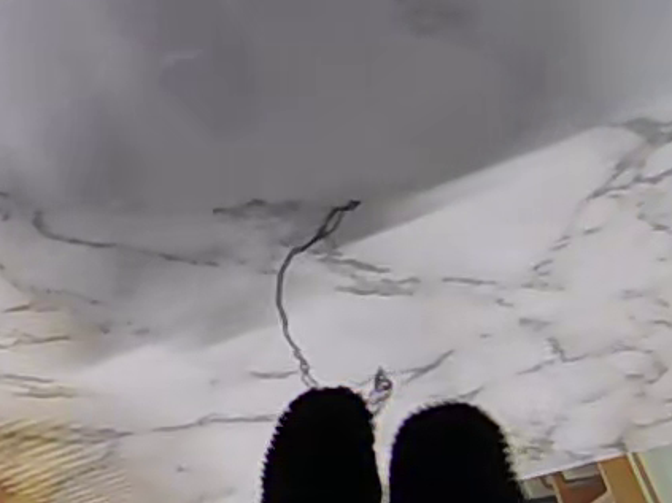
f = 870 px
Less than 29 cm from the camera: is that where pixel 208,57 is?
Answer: Yes.
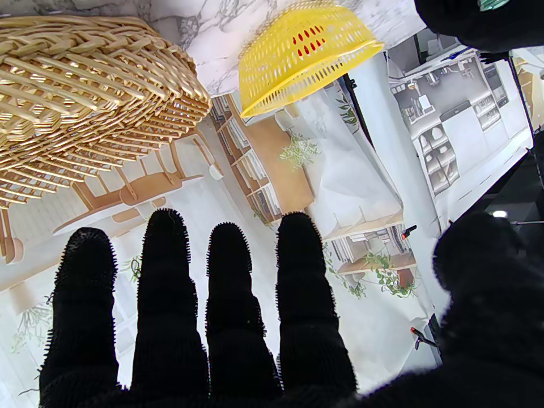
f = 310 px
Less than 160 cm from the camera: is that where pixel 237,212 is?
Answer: Yes.
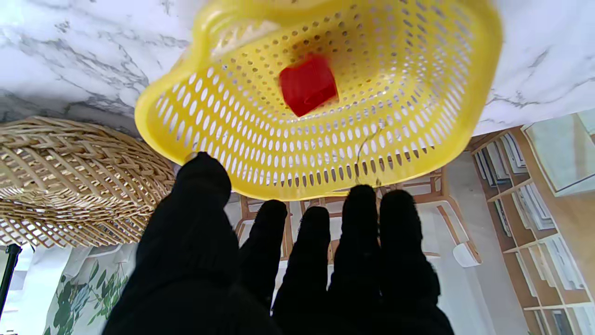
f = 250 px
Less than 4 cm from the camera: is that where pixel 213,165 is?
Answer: No.
